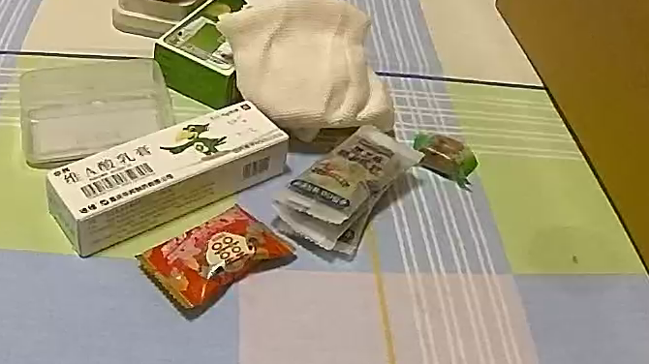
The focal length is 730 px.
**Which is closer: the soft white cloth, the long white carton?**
long white carton

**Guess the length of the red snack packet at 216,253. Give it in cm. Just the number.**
6.0

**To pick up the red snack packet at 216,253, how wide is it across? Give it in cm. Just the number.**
3.3

